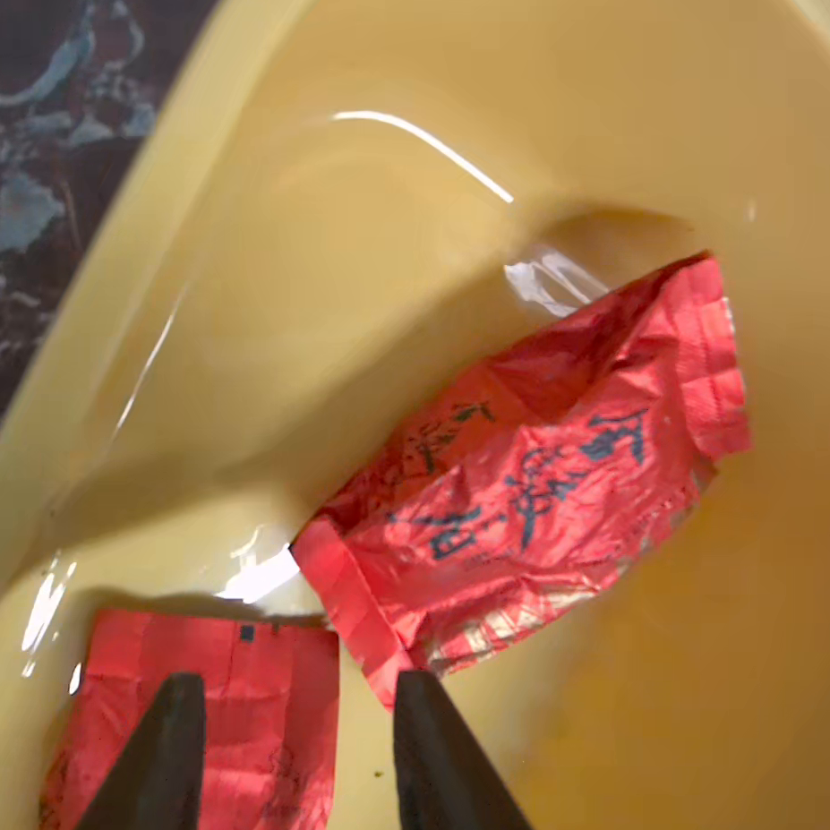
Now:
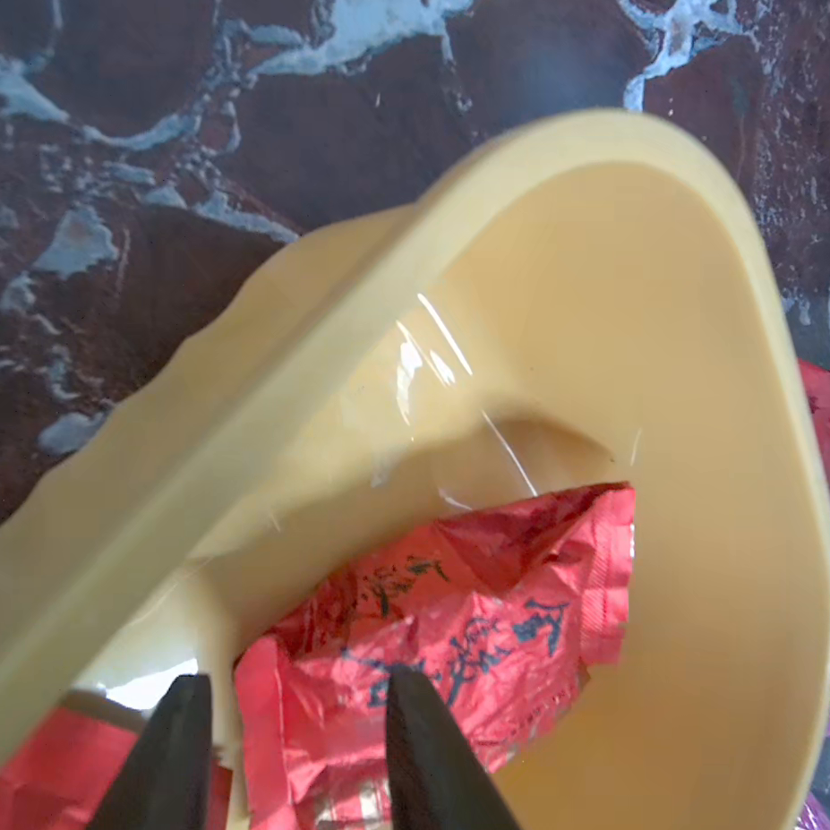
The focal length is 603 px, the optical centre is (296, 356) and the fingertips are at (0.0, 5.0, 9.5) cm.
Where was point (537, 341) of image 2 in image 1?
[551, 130]
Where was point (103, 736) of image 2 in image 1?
[204, 629]
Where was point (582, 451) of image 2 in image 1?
[654, 229]
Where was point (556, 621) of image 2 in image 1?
[635, 430]
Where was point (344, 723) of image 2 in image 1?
[419, 577]
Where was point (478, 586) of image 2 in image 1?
[528, 418]
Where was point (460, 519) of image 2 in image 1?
[512, 350]
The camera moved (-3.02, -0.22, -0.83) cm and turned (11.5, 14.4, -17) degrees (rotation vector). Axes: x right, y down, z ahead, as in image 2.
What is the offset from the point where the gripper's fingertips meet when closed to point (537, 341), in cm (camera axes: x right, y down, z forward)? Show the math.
Same point in image 1: (551, 130)
Lens distortion: small
Without the rotation = (551, 130) rotated by (-11.5, -14.4, 17) degrees = (412, 323)
Parallax in x = 412 − 537 = -125 px
Pixels from centre = 412 − 296 = 116 px
Depth = (focal length × move right − pixels from centre × move ahead) / parallax = (603 × (-3.02) − 116 × (-0.83)) / (-125) = (-1821.06 − (-96.28)) / (-125) = -1724.78 / (-125) = 13.8 cm
Right of the camera = (x − centre x) × depth / focal length = (537 − 296) × 13.8 / 603 = 5.5 cm
Down from the camera = (y − centre y) × depth / focal length = (341 − 356) × 13.8 / 603 = -0.3 cm
From the fingertips = (right, down, depth) − fingertips = (5.5, -0.3, 13.8) − (0.0, 5.0, 9.5) = (5.5, -5.3, 4.3) cm
Between the fingers? no
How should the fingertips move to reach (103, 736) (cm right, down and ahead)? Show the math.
Same point in image 1: (204, 629)
Lens distortion: small
Without the rotation = (204, 629) rotated by (-11.5, -14.4, 17) degrees = (-100, 753)
Parallax in x = -100 − 103 = -203 px
Pixels from centre = -100 − 296 = -396 px
Depth = (focal length × move right − pixels from centre × move ahead) / parallax = (603 × (-3.02) − (-396) × (-0.83)) / (-203) = (-1821.06 − 328.68) / (-203) = -2149.74 / (-203) = 10.6 cm
Right of the camera ≈ -3.4 cm
Down from the camera ≈ 6.3 cm
From the fingertips = (right, down, depth) − fingertips = (-3.4, 6.3, 10.6) − (0.0, 5.0, 9.5) = (-3.4, 1.3, 1.1) cm
Between the fingers? maybe
